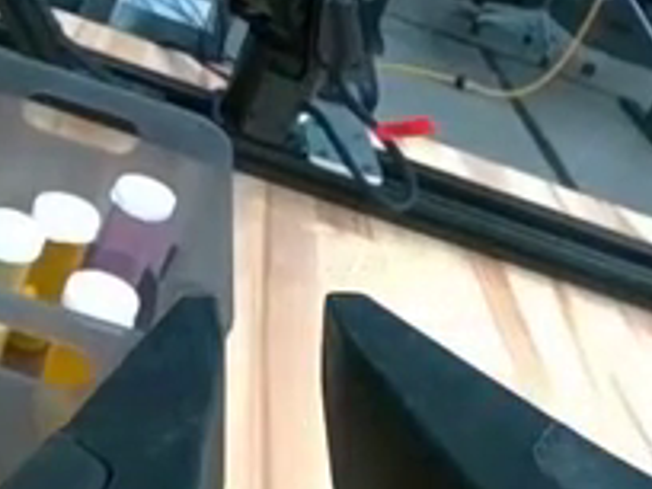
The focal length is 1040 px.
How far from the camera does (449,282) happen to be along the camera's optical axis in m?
0.647

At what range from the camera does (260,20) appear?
636mm

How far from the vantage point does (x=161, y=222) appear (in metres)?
0.441

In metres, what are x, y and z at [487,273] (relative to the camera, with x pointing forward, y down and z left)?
(0.678, 0.017, -0.099)

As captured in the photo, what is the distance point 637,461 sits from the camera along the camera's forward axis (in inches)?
21.71

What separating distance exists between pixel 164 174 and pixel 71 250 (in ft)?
0.398

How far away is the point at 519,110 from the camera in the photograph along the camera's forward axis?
4097 mm

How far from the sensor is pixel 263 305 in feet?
1.763

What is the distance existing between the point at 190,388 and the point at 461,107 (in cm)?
389.9

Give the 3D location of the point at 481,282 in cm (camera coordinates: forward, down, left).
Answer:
(66.6, 2.3, -9.3)

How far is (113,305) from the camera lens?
36.0cm

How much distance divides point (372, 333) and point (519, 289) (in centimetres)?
59.3

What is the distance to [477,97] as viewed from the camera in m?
4.118

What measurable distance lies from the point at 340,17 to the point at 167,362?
555 mm

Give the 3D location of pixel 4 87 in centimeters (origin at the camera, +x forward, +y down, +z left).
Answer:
(47.6, -7.4, 15.3)

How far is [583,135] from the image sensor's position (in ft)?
13.732

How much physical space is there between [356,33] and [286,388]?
0.815 ft
